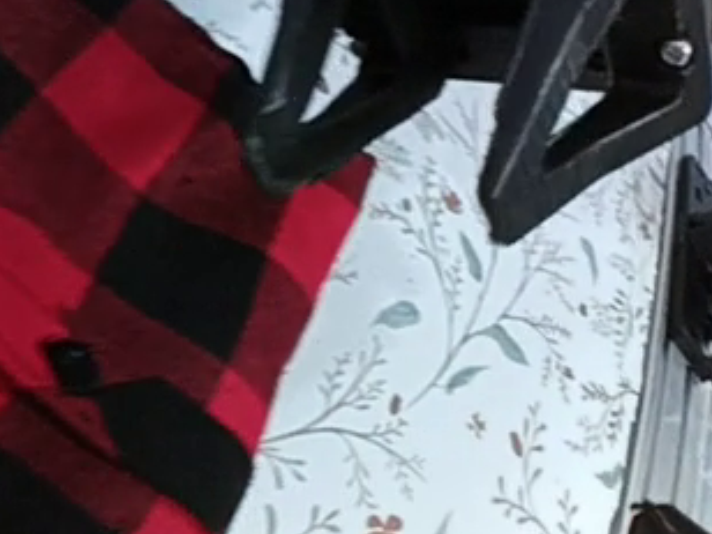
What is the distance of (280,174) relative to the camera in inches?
6.51

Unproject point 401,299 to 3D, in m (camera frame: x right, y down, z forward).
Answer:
(0.017, 0.012, 0.300)

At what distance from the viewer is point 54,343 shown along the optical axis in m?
0.153

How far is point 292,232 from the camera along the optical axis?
0.217 meters

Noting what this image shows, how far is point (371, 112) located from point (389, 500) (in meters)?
0.139

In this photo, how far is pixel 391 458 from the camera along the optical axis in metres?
0.269

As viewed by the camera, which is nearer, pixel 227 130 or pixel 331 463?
pixel 227 130

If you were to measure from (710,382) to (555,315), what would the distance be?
16.9 centimetres

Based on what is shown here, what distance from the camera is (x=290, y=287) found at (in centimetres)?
21.2

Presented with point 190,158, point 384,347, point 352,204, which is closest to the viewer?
point 190,158

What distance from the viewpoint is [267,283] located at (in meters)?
0.205

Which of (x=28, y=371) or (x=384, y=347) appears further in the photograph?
(x=384, y=347)

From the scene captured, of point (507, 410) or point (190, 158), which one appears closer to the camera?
point (190, 158)

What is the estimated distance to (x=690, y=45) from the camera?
15.7cm

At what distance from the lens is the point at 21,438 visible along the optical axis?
142 millimetres

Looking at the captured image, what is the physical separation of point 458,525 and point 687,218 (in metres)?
0.337

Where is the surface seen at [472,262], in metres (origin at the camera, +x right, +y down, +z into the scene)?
(0.051, -0.002, 0.341)

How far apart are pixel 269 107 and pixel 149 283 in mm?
52

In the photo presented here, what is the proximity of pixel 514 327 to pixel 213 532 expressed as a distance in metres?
0.207

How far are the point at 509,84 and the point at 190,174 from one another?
98 millimetres

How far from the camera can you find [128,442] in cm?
15.7

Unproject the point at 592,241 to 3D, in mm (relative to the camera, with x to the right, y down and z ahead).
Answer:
(133, -12, 430)

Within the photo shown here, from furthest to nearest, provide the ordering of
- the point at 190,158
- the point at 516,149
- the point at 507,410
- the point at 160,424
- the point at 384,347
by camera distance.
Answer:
the point at 507,410
the point at 384,347
the point at 190,158
the point at 160,424
the point at 516,149
